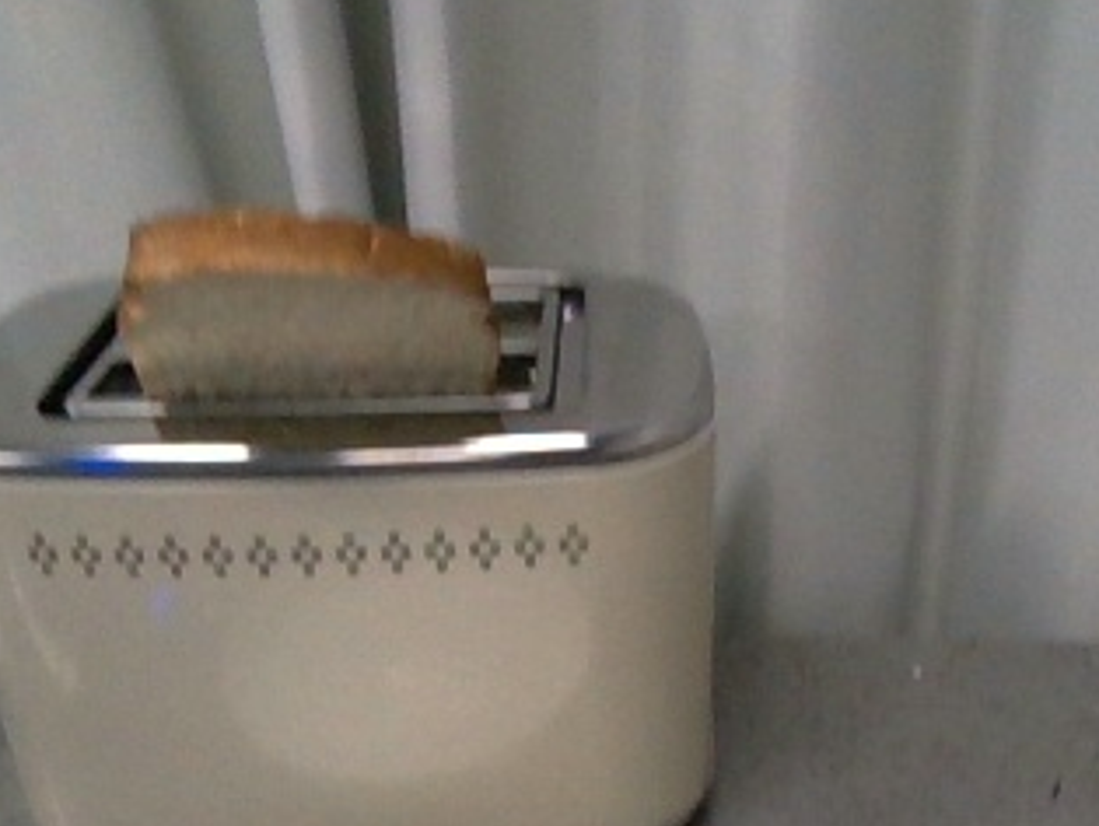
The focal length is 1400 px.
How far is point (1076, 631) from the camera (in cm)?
65.1
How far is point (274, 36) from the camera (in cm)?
52.9
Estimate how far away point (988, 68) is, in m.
0.566
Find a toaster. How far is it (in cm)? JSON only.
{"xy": [348, 642], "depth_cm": 43.4}
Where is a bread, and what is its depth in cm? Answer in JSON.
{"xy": [246, 302], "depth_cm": 36.6}
